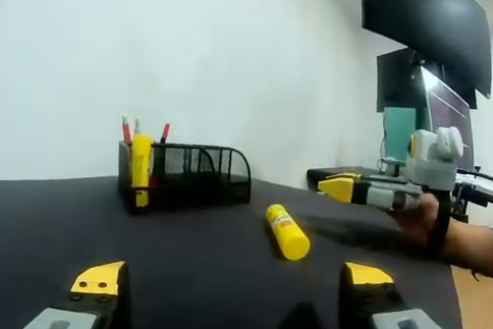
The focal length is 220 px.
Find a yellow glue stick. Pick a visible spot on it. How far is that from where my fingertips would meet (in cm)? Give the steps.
Where the fingertips would meet: at (226, 254), depth: about 12.4 cm
Yellow glue stick: at (292, 240), depth: about 19.7 cm
Forward = object depth - fingertip depth = 19.7 - 12.4 = 7.3 cm
Right of the fingertips: about 6.3 cm
Down from the fingertips: about 1.8 cm
Straight-line distance = sqrt(forward^2 + right^2 + down^2) = sqrt(7.3^2 + 6.3^2 + 1.8^2) = 9.8 cm
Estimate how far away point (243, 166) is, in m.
0.858
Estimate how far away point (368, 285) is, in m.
0.078
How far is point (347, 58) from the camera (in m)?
1.431
